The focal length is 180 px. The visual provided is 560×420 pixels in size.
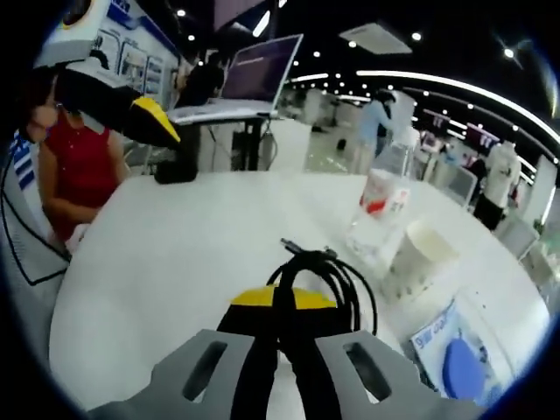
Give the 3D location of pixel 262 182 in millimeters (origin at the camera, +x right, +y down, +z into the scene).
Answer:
(-46, -51, 388)

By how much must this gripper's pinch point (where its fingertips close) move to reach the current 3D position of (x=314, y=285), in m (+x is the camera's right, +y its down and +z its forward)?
(0.022, 0.030, 0.058)

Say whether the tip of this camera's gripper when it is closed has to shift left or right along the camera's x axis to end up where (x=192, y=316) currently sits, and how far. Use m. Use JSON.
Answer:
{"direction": "left", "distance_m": 0.092}

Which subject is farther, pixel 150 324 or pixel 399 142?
pixel 399 142

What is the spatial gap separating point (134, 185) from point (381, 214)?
0.444m

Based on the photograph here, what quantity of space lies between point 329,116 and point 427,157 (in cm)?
279.5

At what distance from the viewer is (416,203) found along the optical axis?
0.449 metres

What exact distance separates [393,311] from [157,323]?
240 millimetres

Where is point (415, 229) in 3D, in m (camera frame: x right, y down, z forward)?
(0.144, 0.025, 0.166)

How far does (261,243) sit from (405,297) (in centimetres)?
18.7

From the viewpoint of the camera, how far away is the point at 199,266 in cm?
18.0

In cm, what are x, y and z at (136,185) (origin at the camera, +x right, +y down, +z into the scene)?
(-30.7, -4.3, 29.8)

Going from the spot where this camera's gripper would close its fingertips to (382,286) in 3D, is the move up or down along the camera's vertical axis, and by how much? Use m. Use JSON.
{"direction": "down", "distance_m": 0.041}

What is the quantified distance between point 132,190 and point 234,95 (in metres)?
0.431

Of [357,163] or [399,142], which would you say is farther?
[357,163]

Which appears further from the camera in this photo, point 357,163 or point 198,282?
point 357,163

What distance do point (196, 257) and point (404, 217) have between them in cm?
41.1

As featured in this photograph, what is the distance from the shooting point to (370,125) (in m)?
2.426

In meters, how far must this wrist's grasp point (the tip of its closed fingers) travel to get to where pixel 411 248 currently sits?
0.113

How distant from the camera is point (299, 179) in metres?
0.436

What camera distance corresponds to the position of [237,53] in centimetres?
51.7

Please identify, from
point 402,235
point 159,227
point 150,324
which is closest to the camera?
point 150,324

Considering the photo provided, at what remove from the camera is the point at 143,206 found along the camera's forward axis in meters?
0.247

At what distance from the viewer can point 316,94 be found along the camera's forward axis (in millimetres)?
4150

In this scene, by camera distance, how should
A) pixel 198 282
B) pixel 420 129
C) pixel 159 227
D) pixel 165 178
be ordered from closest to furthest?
1. pixel 198 282
2. pixel 159 227
3. pixel 165 178
4. pixel 420 129

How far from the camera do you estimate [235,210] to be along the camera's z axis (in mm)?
284

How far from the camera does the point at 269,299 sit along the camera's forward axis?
0.086 m
